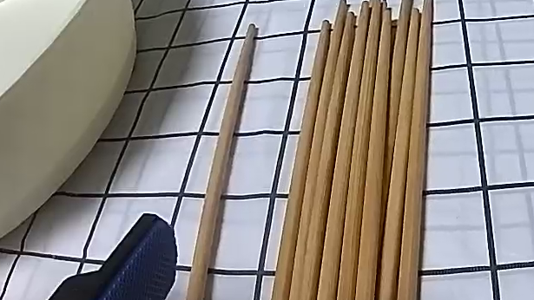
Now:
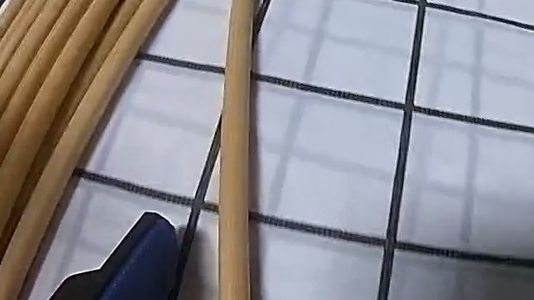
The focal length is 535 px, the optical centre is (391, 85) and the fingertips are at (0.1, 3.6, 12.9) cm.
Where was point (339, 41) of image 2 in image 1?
[523, 93]
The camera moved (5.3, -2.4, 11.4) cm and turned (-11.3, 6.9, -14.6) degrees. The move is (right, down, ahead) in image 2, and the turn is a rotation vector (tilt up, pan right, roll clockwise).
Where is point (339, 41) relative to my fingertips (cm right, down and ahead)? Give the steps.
Same point in image 1: (523, 93)
Lens distortion: small
With the camera's turn undone = (523, 93) rotated by (11.3, -6.9, 14.6) degrees = (465, 13)
Disparity in x = 465 - 339 = 126 px
Pixels from centre = 465 - 391 = 74 px
Depth = (focal length * move right - pixels from centre * move ahead) / disparity = (535 * 5.3 - 74 * 11.4) / 126 = (2835.5 - 843.6) / 126 = 1991.9 / 126 = 15.8 cm
Right of the camera = (x - centre x) * depth / focal length = (339 - 391) * 15.8 / 535 = -1.5 cm
Down from the camera = (y - centre y) * depth / focal length = (41 - 85) * 15.8 / 535 = -1.3 cm
From the fingertips = (right, down, depth) - fingertips = (-1.5, -1.3, 15.8) - (0.1, 3.6, 12.9) = (-1.6, -4.9, 2.9) cm
Between the fingers? no
